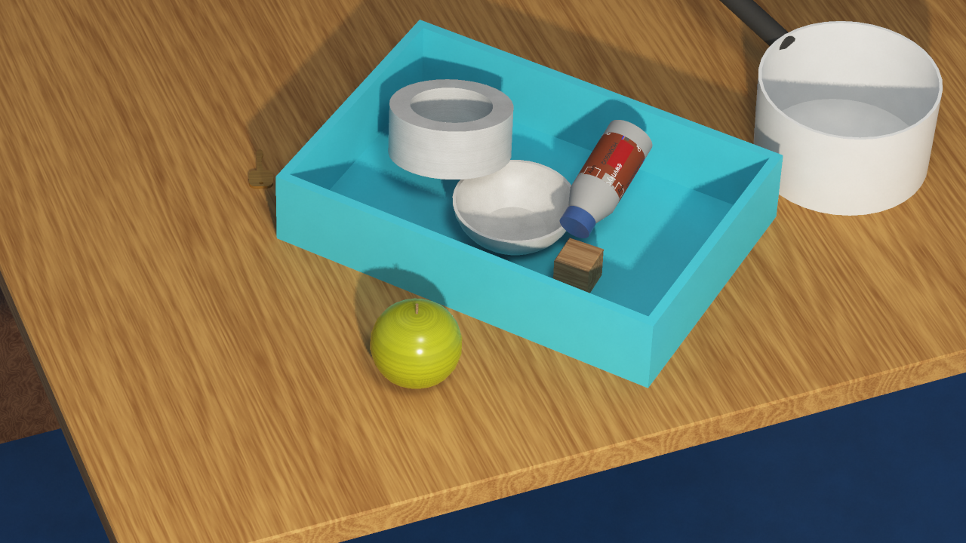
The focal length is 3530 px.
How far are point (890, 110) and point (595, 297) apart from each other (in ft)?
1.483

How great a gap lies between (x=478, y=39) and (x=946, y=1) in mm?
470

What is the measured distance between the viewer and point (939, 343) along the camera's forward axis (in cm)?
313.9

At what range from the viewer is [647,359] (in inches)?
120.69

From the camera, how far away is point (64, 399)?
3059 mm

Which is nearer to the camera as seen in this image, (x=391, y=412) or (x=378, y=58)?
(x=391, y=412)

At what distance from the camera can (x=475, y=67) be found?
130.79 inches

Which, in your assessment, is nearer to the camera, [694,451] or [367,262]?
[367,262]

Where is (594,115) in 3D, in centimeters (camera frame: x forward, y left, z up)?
(328.2, -10.3, 14.5)

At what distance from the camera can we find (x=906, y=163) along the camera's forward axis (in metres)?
3.238

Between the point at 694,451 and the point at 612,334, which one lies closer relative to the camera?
the point at 612,334

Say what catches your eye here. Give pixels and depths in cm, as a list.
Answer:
- bottle (605, 176): 316.3 cm

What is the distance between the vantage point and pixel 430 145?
3.186 m

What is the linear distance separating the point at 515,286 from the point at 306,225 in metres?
0.215

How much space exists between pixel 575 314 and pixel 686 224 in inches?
8.30

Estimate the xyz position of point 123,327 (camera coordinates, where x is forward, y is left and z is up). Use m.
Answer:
(3.126, 0.318, -0.050)

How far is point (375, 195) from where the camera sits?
325.8cm

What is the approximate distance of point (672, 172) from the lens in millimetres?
3276
